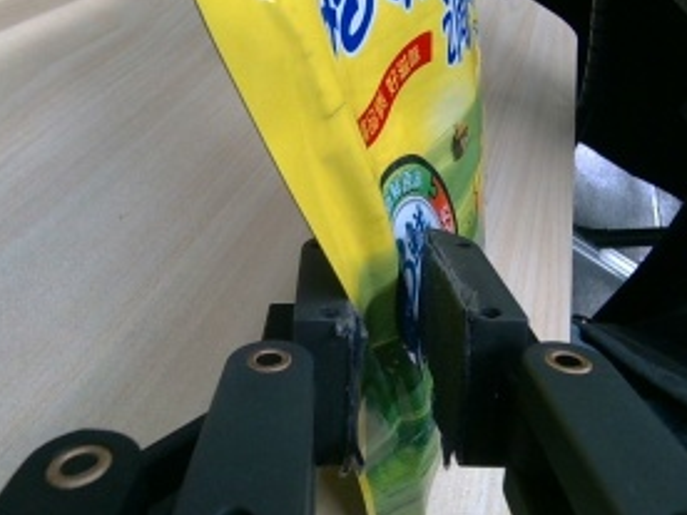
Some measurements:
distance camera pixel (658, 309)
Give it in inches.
19.3 in.

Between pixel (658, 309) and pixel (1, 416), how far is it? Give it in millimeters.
517 mm.

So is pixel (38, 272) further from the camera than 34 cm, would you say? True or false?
False.

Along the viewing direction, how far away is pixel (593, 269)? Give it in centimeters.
142.1 cm.

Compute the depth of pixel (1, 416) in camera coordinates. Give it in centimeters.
12.6 cm.

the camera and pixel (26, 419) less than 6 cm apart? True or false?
False.

